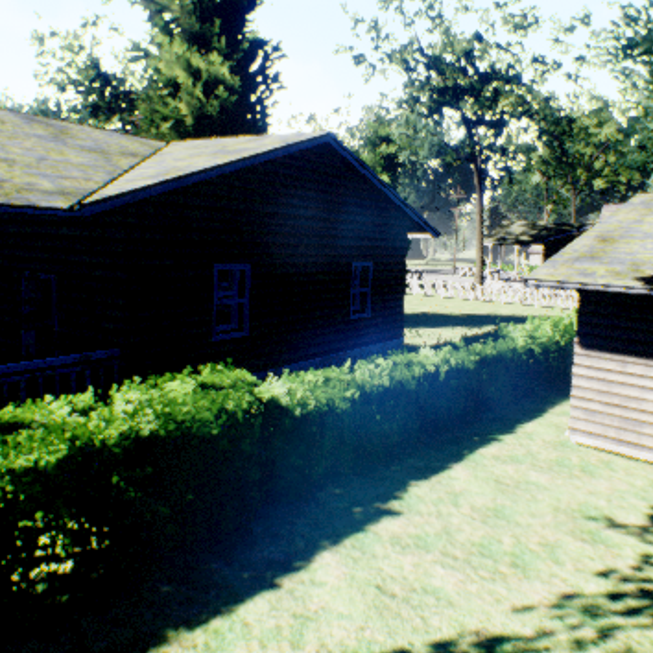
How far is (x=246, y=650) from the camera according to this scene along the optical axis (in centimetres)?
638

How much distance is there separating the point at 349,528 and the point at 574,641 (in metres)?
3.46

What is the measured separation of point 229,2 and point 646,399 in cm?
2444

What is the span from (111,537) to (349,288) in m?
10.4

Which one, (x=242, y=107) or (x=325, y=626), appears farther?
(x=242, y=107)

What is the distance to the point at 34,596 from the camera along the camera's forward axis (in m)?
6.46

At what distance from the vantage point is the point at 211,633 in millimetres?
6655

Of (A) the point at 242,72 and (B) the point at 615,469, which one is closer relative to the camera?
(B) the point at 615,469

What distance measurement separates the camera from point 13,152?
35.9 ft

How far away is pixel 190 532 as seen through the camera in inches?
305

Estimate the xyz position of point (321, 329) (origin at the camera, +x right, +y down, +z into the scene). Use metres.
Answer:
(-0.04, 0.02, 15.63)

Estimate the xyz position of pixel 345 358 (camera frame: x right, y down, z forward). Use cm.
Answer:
(64, 86, 1684)

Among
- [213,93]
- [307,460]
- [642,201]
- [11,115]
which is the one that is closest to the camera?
[307,460]

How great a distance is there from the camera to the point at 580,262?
11.7 m

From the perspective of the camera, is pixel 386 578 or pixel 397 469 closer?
pixel 386 578

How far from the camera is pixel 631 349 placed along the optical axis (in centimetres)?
1143

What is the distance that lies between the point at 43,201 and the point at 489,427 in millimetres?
10076

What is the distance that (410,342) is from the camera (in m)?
25.0

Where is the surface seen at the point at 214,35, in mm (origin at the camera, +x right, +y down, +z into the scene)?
(-4903, -13156, 26496)

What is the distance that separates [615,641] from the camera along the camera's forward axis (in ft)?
20.7

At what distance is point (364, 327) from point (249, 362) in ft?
15.3

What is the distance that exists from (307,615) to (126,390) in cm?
355

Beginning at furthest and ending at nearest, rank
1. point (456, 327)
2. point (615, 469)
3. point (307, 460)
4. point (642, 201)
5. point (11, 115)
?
1. point (456, 327)
2. point (642, 201)
3. point (11, 115)
4. point (615, 469)
5. point (307, 460)
